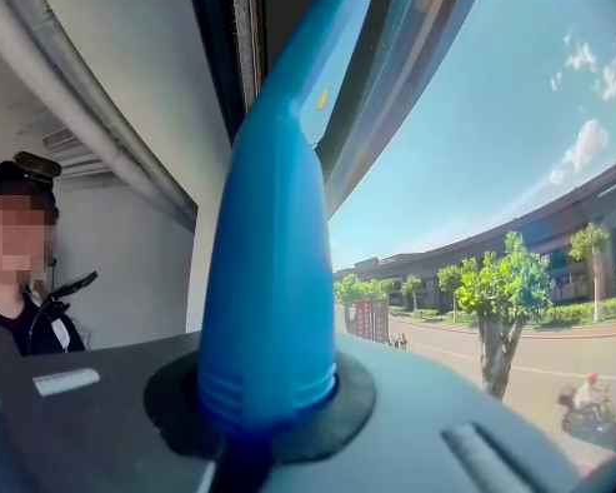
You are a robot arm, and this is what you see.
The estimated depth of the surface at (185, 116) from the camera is 11 inches.
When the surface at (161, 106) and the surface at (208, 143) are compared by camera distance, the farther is the surface at (208, 143).
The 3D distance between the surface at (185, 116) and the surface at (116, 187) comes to 98 inches.
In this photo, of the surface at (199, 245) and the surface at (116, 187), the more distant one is the surface at (116, 187).
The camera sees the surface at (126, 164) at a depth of 24 inches.
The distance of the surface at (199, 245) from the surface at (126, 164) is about 24 inches.
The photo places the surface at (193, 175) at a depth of 19 inches.
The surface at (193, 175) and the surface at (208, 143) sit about 6 inches from each other.
